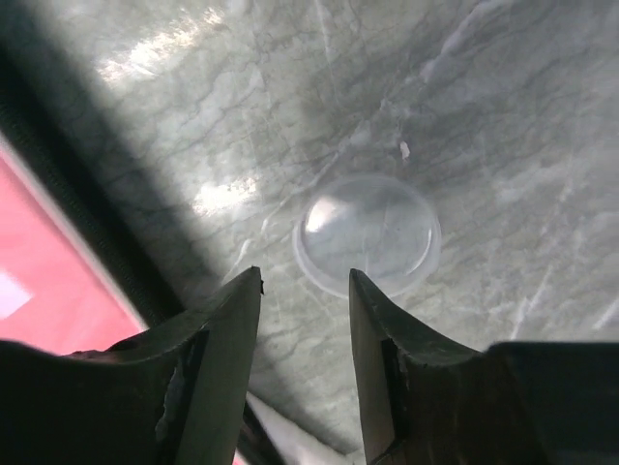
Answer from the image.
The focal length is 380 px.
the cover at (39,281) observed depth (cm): 15.5
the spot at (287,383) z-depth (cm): 24.0
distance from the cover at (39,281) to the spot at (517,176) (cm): 20.7
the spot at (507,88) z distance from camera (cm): 14.6
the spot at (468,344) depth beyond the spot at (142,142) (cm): 6.0
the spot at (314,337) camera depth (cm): 21.8
